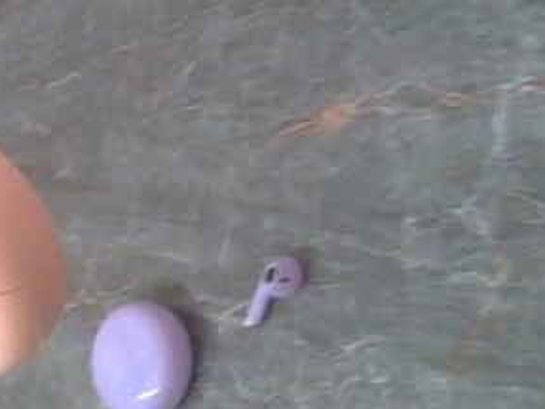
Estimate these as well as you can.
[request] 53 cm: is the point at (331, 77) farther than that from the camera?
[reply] no
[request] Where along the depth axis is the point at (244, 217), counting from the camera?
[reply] about 30.5 cm
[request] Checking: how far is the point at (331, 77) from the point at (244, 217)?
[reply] about 6.5 cm
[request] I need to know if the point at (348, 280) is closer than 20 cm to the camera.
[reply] no
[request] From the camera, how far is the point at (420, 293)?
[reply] about 25.9 cm
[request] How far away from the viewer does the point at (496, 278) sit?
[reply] about 24.6 cm
